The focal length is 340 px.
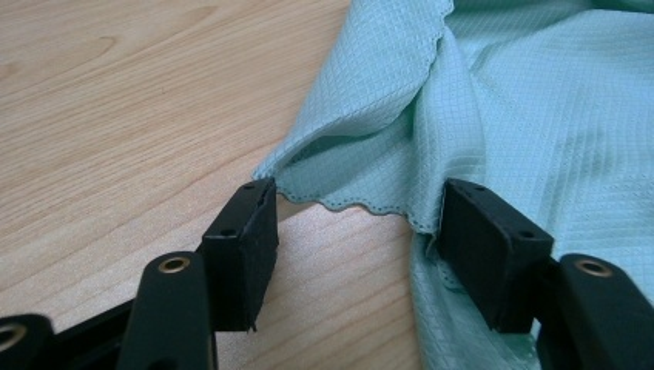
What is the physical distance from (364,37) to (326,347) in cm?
9.4

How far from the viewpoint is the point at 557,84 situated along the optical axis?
0.14 m

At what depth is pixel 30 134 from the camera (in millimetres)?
130

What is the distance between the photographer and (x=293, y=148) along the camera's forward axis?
0.10 meters

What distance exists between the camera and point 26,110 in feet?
0.45

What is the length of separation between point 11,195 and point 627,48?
25.0cm

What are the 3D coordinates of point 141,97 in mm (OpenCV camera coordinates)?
(-79, -37, 141)

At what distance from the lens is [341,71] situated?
10.0 cm

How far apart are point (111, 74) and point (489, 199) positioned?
16.0 cm

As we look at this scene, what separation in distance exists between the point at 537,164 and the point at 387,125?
0.05 metres

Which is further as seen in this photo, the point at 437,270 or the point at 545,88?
the point at 545,88

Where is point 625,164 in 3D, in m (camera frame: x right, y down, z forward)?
(0.095, -0.007, 0.105)

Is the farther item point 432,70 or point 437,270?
point 432,70

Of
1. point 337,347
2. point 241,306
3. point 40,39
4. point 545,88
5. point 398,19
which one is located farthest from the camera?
point 40,39

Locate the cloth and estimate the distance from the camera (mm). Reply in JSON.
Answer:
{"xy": [500, 99], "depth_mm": 131}

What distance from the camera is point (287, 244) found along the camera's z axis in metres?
0.11

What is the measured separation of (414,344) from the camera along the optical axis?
9.0cm

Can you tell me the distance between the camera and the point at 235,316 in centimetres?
7.1
